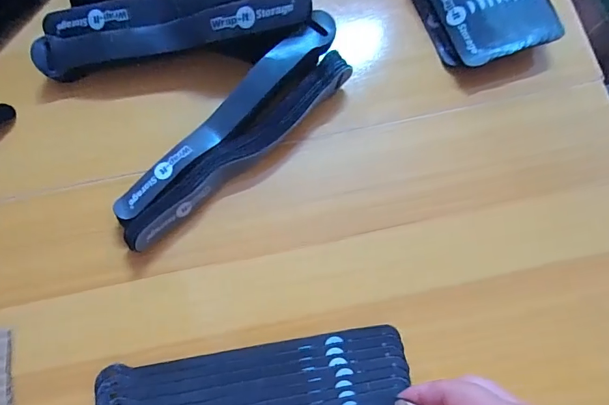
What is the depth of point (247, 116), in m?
0.28
